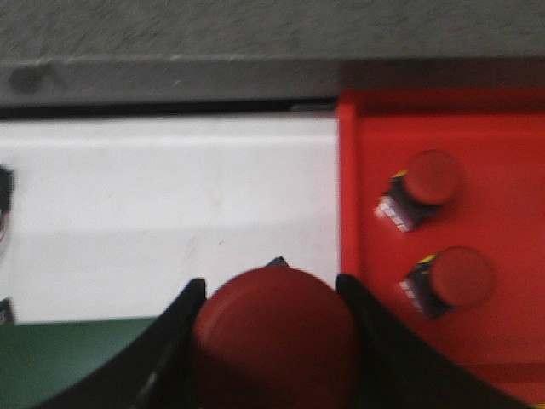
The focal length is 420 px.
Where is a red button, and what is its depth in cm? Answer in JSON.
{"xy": [461, 273], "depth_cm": 25.8}
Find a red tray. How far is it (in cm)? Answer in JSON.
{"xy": [490, 128], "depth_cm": 36.8}
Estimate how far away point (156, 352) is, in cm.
7.8
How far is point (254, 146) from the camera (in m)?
0.379
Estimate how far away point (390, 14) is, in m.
0.303
